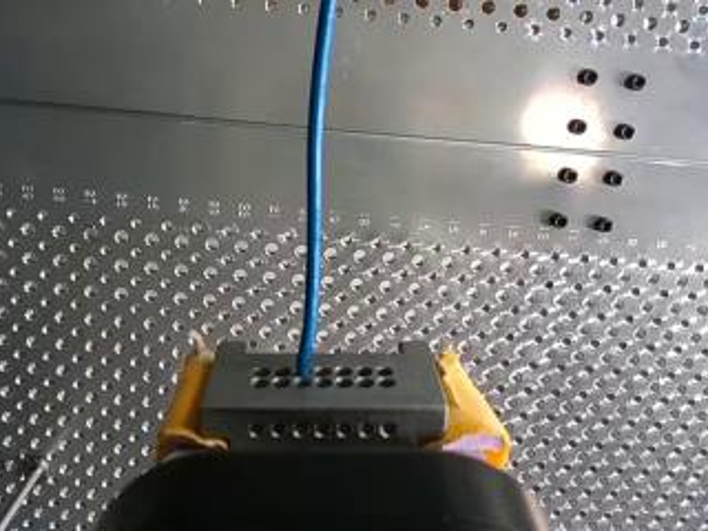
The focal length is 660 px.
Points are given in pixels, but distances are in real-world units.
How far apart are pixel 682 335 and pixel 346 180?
0.856 ft

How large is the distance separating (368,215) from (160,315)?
0.518 feet

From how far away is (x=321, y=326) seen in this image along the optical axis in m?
0.46

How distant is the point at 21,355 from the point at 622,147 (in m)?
0.43

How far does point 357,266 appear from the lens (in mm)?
451

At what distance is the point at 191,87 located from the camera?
411 mm

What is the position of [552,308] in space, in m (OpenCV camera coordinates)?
(0.136, 0.030, 0.469)

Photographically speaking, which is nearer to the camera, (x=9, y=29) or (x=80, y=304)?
(x=9, y=29)

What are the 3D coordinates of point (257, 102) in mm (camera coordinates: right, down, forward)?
(-60, -102, 417)

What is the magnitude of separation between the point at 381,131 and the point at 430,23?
2.73 inches

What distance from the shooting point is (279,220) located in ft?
1.44

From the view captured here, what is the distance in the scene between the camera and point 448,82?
1.385 feet

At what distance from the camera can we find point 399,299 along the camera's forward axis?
0.46 meters

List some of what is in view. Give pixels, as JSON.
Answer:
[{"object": "dark connector", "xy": [324, 394]}]

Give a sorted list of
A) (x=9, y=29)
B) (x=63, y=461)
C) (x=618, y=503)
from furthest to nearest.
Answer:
(x=618, y=503) → (x=63, y=461) → (x=9, y=29)

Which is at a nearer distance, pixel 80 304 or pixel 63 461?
pixel 80 304

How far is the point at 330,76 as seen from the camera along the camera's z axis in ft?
1.36

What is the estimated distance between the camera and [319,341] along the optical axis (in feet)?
1.53
